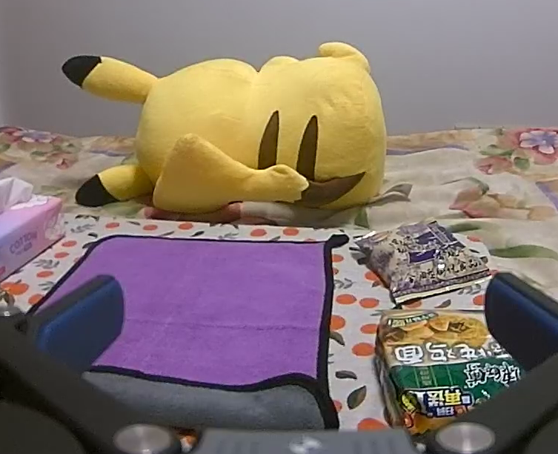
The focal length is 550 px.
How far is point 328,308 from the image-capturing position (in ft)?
1.747

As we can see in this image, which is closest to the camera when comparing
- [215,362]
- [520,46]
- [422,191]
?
[215,362]

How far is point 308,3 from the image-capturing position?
5.618ft

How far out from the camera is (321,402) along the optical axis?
0.370 meters

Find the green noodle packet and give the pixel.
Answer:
(442, 365)

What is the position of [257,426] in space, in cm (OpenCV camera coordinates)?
(-1.6, 14.0, 36.5)

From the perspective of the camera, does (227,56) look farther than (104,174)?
Yes

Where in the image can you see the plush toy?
[261, 131]

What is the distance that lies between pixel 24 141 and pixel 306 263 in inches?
31.27

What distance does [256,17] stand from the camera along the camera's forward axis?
1757mm

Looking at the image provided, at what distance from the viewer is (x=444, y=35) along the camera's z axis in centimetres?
168.1

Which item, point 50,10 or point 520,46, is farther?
point 50,10

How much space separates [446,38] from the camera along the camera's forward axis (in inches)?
66.25

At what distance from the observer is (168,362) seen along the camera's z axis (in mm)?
452

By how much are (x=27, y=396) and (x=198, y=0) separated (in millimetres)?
1884

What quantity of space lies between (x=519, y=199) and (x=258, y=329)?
1.741ft

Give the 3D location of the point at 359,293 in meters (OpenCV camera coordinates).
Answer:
(0.082, 0.070, 0.565)

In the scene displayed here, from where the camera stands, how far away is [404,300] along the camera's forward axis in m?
0.537

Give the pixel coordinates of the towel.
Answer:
(209, 302)

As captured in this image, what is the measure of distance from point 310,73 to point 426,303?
0.404 metres
